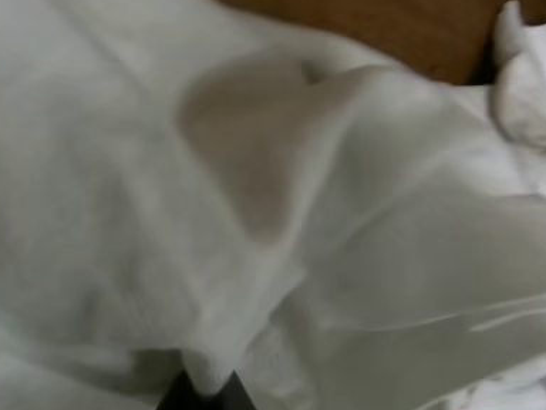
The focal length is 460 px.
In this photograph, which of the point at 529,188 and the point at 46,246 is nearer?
the point at 46,246

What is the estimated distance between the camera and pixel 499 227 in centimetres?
12.3

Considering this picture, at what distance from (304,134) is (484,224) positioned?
5.1 cm

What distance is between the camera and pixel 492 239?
0.120 m

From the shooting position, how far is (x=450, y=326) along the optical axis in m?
0.115

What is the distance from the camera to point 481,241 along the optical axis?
0.392ft

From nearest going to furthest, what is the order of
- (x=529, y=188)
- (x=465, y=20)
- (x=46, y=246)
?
(x=46, y=246) → (x=529, y=188) → (x=465, y=20)

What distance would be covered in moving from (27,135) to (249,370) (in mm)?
79

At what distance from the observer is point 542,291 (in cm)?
11.4

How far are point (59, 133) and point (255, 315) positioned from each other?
0.202ft

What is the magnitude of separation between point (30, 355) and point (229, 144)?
2.62 inches

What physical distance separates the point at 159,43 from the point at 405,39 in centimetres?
9.4

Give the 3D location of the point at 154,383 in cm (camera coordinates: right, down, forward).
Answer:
(-2.9, 4.3, 10.7)

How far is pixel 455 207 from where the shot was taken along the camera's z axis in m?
0.124

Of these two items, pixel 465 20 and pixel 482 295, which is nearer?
pixel 482 295

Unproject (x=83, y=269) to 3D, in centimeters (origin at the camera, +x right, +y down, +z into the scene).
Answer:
(-4.1, 1.4, 9.4)

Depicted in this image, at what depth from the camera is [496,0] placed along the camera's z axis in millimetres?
191

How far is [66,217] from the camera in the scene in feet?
0.302

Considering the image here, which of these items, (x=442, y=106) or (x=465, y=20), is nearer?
(x=442, y=106)

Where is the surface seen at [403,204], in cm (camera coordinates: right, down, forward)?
(3.2, 0.0, 12.1)

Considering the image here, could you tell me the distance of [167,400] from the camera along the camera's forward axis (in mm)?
74

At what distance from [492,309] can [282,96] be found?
0.071 meters

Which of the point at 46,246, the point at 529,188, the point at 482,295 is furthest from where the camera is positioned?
the point at 529,188
